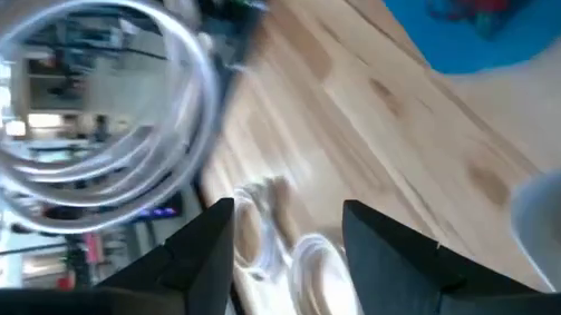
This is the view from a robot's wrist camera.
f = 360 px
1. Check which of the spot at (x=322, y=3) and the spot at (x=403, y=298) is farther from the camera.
the spot at (x=322, y=3)
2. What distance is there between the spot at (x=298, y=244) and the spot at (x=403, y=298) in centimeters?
41.6 centimetres
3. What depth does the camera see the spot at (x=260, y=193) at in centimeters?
55.8 centimetres
